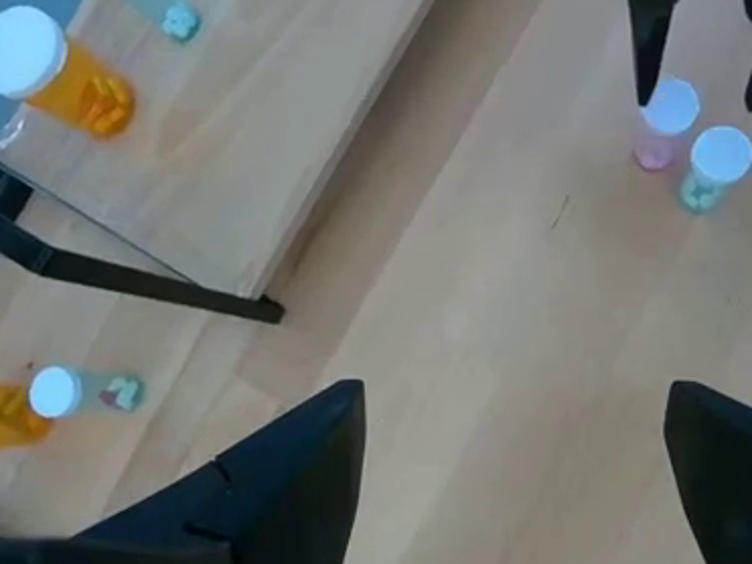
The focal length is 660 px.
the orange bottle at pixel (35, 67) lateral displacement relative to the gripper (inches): 8 to the left
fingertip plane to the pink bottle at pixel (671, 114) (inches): 9
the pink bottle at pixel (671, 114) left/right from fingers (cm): 9 to the right
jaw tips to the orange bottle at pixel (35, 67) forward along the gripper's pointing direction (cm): 24
